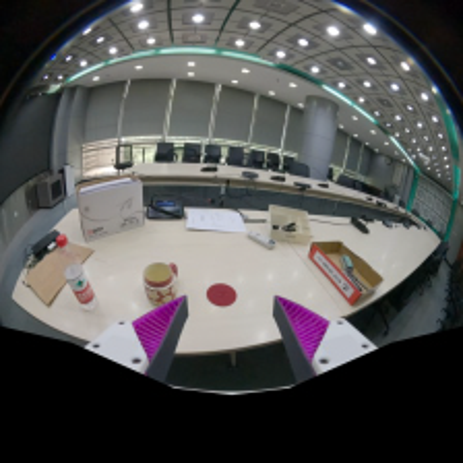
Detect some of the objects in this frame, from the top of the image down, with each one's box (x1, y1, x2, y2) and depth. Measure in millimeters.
- black office chair: [182, 143, 200, 163]; 4628 mm
- black office chair: [153, 143, 178, 163]; 4162 mm
- black office chair: [203, 145, 221, 163]; 4944 mm
- black office chair: [114, 145, 134, 174]; 4090 mm
- black office chair: [227, 147, 244, 167]; 5158 mm
- black office chair: [248, 151, 265, 169]; 5484 mm
- black office chair: [267, 153, 281, 172]; 5989 mm
- black office chair: [283, 155, 296, 172]; 6016 mm
- black office chair: [289, 161, 310, 178]; 3548 mm
- black office chair: [337, 174, 353, 188]; 3626 mm
- white box: [76, 178, 145, 242]; 630 mm
- black desk phone: [147, 200, 184, 219]; 895 mm
- white paper sheet: [186, 209, 246, 234]; 924 mm
- white remote control: [248, 232, 275, 250]; 819 mm
- red cardboard box: [308, 242, 382, 306]; 563 mm
- patterned ceramic mug: [143, 263, 178, 306]; 407 mm
- red round coaster: [207, 283, 238, 306]; 518 mm

